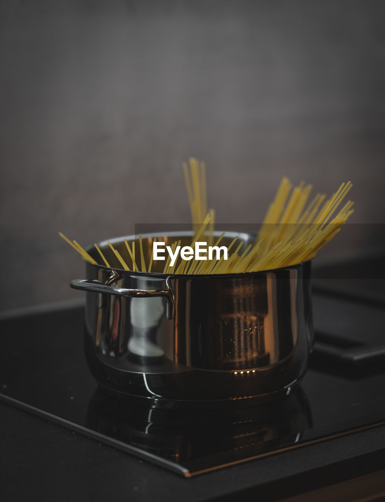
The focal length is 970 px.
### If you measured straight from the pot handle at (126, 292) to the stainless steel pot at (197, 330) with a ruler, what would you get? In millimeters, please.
68

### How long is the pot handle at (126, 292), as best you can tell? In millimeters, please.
87

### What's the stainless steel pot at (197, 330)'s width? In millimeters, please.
190

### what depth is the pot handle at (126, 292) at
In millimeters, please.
792

